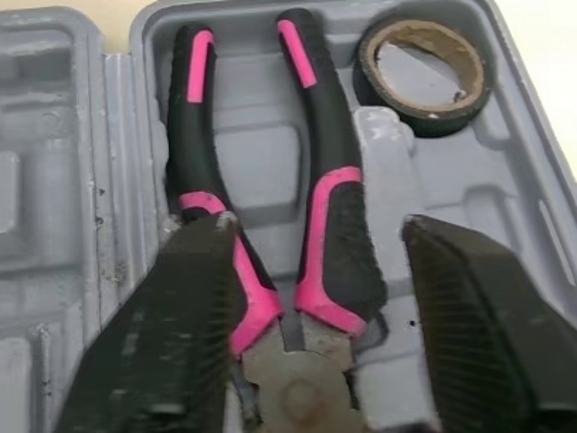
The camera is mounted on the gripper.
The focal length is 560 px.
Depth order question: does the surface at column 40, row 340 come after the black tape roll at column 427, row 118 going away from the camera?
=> no
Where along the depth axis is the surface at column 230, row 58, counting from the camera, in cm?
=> 17.1 centimeters
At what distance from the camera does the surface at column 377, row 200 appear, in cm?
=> 15.3 centimeters
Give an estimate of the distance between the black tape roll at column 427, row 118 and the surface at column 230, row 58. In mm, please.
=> 63 millimeters
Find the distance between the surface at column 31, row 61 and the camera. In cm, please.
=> 15.8 centimeters
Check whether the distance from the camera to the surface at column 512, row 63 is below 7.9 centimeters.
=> no
